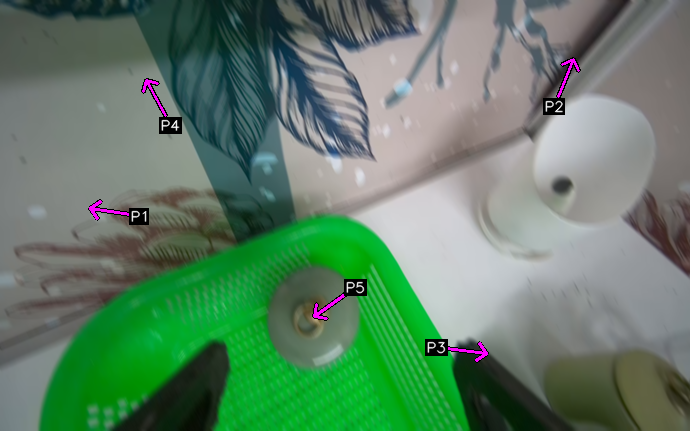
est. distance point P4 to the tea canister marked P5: 8.2in
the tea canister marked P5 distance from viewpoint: 8.1in
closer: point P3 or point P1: point P3
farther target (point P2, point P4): point P2
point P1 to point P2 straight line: 31.2in
